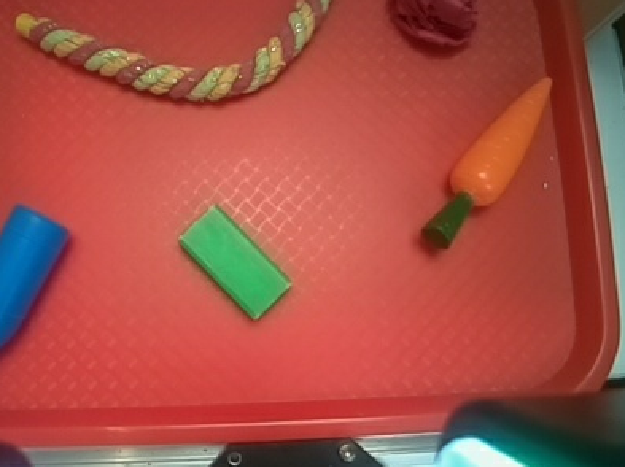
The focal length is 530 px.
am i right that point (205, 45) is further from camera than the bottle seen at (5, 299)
Yes
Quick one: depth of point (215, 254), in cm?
28.0
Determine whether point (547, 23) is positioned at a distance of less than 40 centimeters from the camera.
Yes
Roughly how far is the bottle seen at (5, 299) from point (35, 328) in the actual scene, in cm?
2.7
